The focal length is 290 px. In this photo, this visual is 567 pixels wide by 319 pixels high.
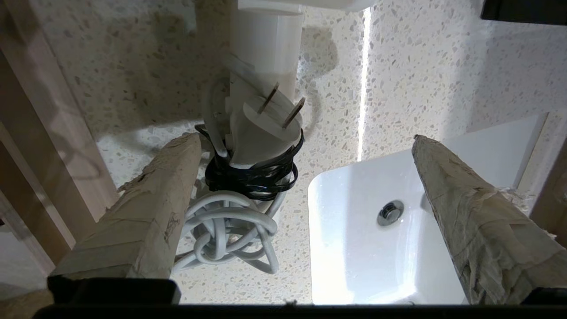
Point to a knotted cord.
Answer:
(225,231)

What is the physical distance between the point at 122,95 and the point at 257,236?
0.117m

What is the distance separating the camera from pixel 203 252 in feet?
0.665

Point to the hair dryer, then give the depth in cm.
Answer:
(263, 48), 14.0 cm

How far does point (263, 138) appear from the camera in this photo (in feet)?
0.468

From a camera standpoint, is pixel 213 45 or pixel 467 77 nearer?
pixel 213 45

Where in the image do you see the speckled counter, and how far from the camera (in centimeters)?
(398, 67), 22.2 centimeters

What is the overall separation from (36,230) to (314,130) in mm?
660

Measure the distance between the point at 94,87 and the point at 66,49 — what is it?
0.070ft

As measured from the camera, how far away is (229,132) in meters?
0.166

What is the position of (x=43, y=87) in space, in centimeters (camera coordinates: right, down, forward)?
(-53.4, -16.3, 64.0)

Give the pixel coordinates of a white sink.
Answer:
[354, 247]

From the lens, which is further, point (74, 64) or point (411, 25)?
point (411, 25)

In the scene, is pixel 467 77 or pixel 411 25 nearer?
pixel 411 25

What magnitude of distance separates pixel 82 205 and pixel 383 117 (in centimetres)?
83.3

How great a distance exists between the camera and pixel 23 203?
565 millimetres

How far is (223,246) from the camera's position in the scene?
18.5cm

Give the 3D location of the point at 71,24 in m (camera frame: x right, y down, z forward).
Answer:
(-0.107, -0.070, 0.146)

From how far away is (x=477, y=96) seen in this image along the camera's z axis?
0.266 meters

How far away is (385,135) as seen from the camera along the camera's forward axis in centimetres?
24.9

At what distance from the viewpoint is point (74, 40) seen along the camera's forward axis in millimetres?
149
